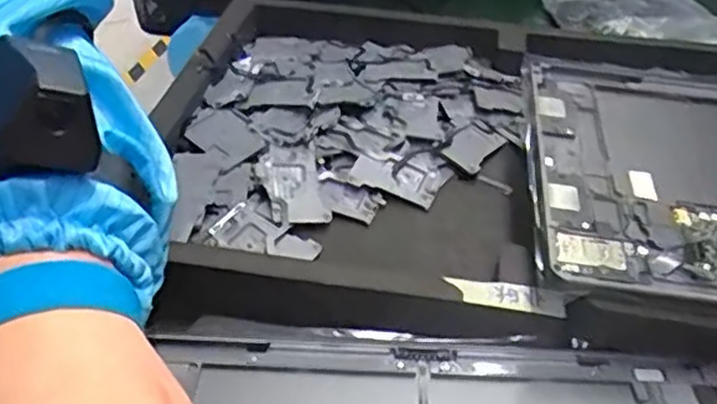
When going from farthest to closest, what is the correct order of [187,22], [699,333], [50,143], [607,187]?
[187,22], [607,187], [699,333], [50,143]

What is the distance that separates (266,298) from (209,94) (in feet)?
0.563

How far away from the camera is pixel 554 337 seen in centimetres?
30.0

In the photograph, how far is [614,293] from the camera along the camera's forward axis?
0.279m

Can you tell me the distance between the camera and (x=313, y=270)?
32.0 cm

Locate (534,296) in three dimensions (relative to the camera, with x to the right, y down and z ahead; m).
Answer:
(0.076, 0.041, 0.305)

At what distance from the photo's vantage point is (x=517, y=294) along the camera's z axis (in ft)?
1.007

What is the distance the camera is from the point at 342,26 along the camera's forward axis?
1.741ft

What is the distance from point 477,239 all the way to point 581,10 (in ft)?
1.035

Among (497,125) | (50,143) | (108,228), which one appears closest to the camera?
(50,143)

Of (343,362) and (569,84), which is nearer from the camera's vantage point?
(343,362)

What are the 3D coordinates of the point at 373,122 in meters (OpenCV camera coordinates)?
(0.009, -0.049, 0.429)

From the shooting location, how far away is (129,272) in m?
0.254

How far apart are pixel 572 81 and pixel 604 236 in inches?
4.76

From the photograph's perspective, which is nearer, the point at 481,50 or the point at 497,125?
the point at 497,125

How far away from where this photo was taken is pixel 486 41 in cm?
50.2

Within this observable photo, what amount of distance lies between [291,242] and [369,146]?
3.43 inches

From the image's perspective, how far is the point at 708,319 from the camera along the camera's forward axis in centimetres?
27.4

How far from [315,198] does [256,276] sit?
69 mm

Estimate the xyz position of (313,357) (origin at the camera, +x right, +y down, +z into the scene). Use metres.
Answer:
(-0.019, 0.065, 0.296)

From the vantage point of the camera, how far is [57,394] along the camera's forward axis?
192 mm

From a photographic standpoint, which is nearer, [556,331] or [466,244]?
[556,331]

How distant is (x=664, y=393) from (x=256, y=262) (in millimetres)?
182
